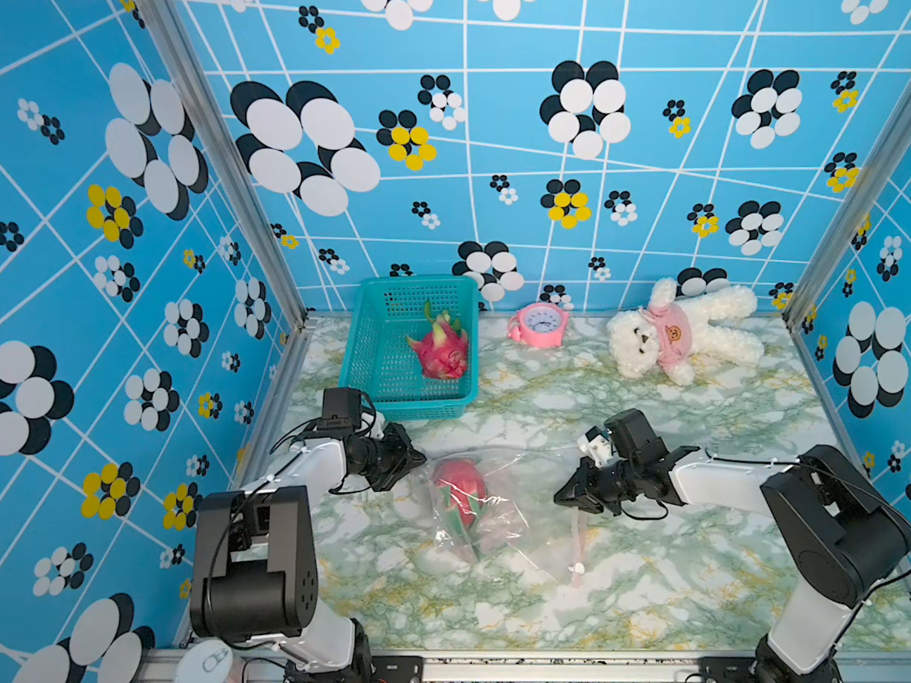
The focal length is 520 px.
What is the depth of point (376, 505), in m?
0.934
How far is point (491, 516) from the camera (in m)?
0.909
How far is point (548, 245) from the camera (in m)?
1.137
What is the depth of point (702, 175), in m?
0.999
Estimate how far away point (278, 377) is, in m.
1.179
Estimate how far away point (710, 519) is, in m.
0.913
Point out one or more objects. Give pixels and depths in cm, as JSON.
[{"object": "pink alarm clock", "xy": [538, 324], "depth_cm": 117.8}]
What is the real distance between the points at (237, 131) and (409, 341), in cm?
48.5
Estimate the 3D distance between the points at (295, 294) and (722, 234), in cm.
96.7
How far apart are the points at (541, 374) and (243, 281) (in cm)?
64.1
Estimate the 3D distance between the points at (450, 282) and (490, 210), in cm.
19.4
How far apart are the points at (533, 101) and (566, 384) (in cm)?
54.4
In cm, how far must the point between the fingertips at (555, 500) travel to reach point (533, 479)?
7.4
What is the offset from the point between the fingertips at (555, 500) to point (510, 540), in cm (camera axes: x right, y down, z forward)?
-7.8, 5.1, -5.4
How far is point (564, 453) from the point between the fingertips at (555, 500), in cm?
11.0
